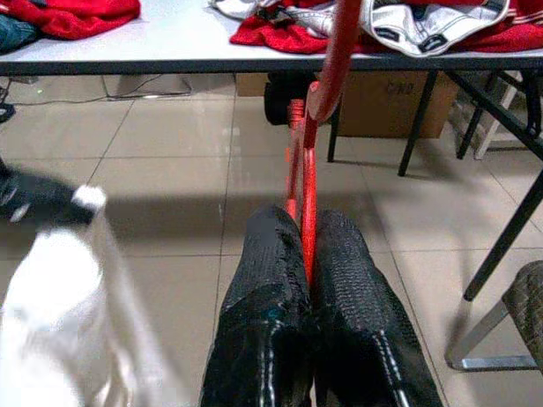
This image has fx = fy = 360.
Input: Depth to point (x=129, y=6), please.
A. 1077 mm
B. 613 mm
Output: B
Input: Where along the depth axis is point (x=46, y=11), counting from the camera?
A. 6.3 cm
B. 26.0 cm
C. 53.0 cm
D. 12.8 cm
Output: C
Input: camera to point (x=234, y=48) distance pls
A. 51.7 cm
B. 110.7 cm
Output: A
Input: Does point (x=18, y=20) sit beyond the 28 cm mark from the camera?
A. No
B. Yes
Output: B
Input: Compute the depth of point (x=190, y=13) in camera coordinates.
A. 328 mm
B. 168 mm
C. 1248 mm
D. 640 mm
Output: D
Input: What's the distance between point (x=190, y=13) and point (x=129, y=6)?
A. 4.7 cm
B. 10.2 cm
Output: B
